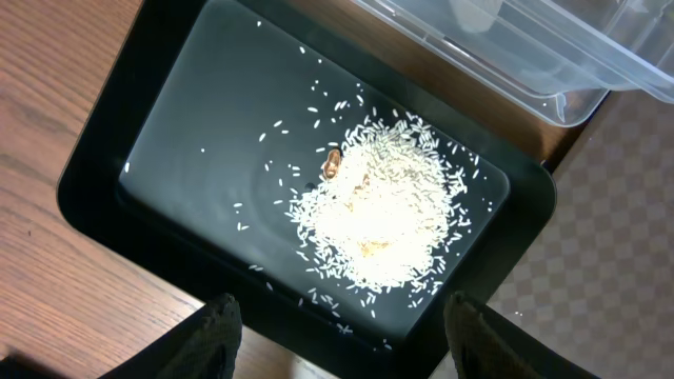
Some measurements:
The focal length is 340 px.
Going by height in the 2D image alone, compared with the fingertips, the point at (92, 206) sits higher.
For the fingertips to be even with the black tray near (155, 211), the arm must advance 15.0 centimetres.
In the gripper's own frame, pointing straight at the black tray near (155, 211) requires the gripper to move down.
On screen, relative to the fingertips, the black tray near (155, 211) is higher.
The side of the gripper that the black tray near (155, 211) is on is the left.
